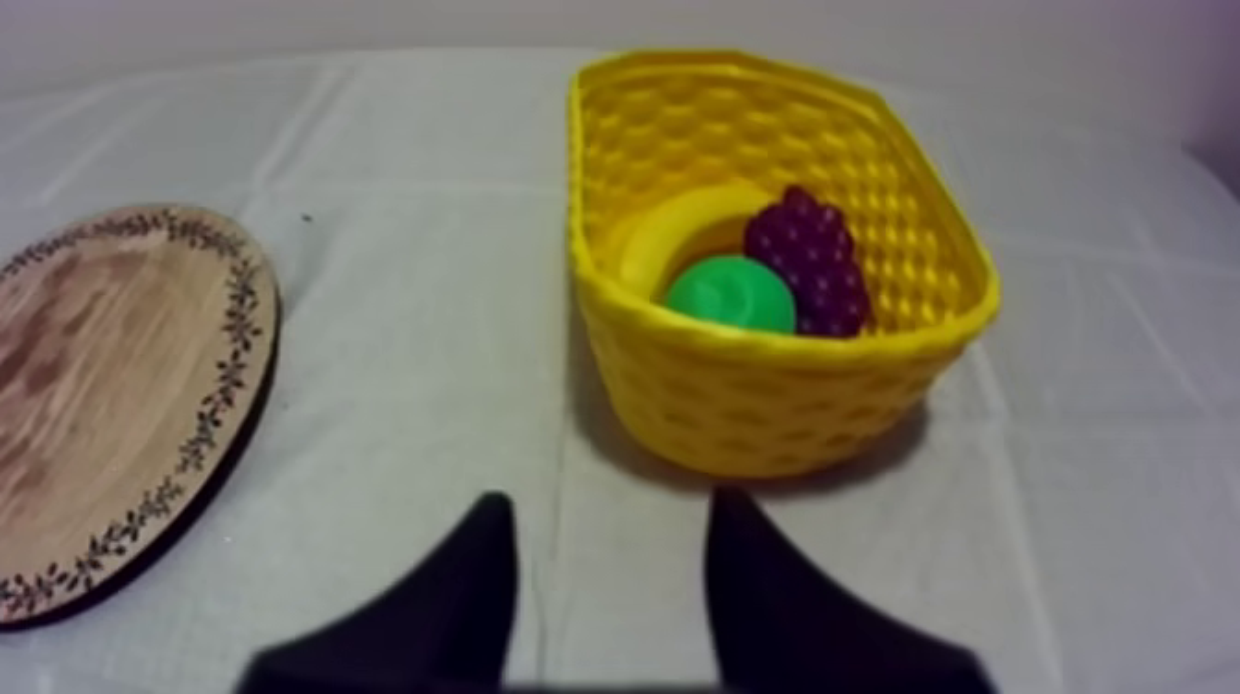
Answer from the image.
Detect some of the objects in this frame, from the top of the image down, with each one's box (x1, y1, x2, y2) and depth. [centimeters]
- yellow plastic basket: [568, 52, 1000, 478], 38.8 cm
- yellow banana: [616, 183, 773, 299], 37.3 cm
- purple grape bunch: [744, 185, 871, 338], 35.6 cm
- round wooden board: [0, 205, 279, 628], 32.8 cm
- green toy fruit: [664, 255, 795, 332], 30.8 cm

